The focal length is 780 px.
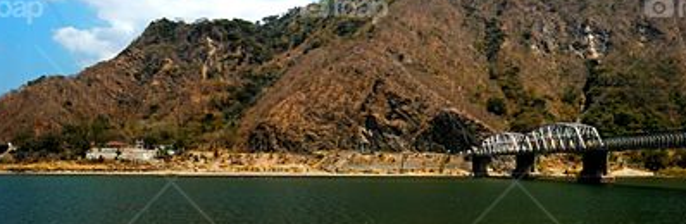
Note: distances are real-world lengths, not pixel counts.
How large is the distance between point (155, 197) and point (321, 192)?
14.6m

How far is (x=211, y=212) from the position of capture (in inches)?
1612

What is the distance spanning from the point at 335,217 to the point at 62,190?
3826 centimetres

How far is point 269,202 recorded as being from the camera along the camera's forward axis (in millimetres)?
50341

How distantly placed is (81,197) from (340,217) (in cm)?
2622

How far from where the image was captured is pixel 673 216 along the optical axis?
136ft

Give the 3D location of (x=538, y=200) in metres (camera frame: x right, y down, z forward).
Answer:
(13.67, 6.25, 55.68)

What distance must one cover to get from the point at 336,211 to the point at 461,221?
28.5 feet

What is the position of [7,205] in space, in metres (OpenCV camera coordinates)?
(-19.69, 5.51, 45.07)

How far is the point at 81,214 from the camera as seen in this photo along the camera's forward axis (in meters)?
39.0

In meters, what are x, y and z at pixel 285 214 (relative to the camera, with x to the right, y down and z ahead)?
(-2.99, 5.23, 39.75)

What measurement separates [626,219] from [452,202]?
15.7 m

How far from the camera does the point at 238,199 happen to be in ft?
179

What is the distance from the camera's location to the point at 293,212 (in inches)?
1612

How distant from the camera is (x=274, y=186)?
7626 centimetres

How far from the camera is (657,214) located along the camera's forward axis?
42.3 metres

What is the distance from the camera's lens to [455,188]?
76.7 metres

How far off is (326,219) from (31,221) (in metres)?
13.3
